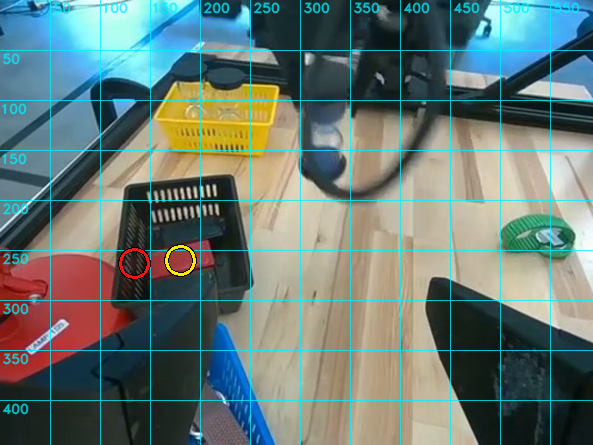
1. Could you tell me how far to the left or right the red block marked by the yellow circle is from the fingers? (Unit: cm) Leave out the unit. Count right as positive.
-11.9
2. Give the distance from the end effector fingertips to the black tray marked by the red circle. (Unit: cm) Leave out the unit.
30.2
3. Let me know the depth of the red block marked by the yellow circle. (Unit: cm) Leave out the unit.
39.0
